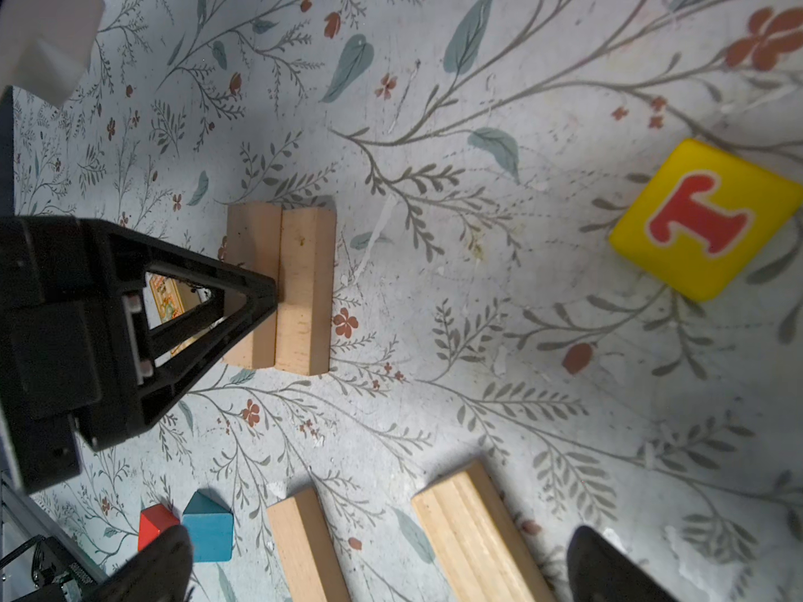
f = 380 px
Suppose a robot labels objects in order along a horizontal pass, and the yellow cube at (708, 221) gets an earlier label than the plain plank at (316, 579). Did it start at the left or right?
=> Right
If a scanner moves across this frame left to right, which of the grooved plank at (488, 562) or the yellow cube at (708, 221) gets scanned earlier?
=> The grooved plank
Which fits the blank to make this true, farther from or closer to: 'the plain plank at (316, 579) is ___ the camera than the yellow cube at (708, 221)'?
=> Farther from
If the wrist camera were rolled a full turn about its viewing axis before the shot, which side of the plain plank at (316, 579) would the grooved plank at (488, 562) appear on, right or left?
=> Right
